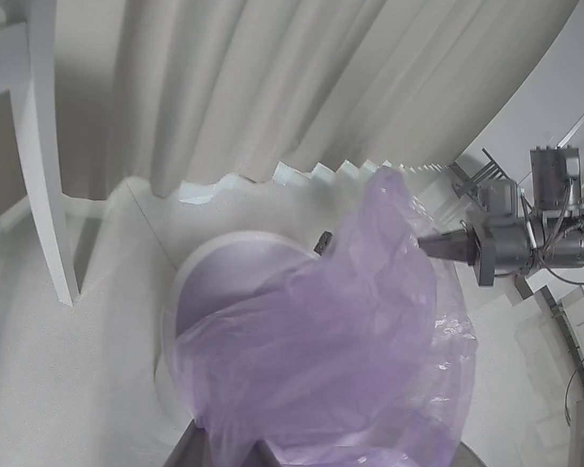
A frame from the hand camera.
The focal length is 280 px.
- the spot at (450, 124) depth: 1609 millimetres
- the spot at (8, 449) camera depth: 154 millimetres
- closest between the spot at (0, 428) and the spot at (117, 212): the spot at (0, 428)
- the spot at (81, 271) distance from lens: 376 millimetres
- the spot at (288, 208) observed depth: 811 millimetres
- the spot at (144, 262) distance to camera: 461 millimetres
